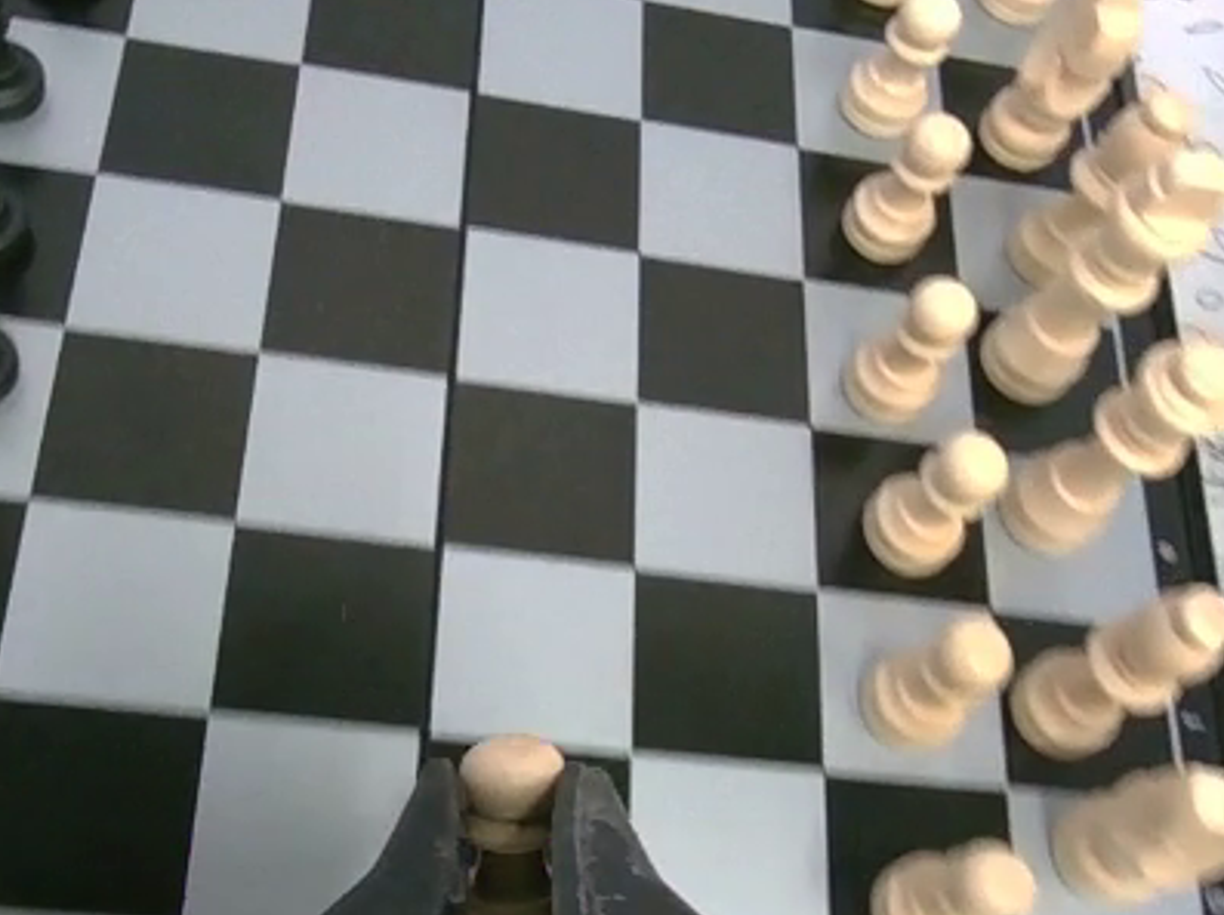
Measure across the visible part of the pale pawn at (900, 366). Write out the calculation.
Physical span ≈ 2.8 cm
Edges: (858, 411), (969, 295)
Span in the image = √((969 − 858)² + (411 − 295)²) = 161 px
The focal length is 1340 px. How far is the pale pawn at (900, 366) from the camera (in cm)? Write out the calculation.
Depth = focal length × physical span / span in the image = 1340 × 2.8 / 161 = 23.3 cm
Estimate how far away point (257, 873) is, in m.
0.19
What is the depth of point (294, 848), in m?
0.19
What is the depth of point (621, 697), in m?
0.21
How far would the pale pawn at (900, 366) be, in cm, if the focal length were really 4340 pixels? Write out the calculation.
Depth = focal length × physical span / span in the image = 4340 × 2.8 / 161 = 75.5 cm
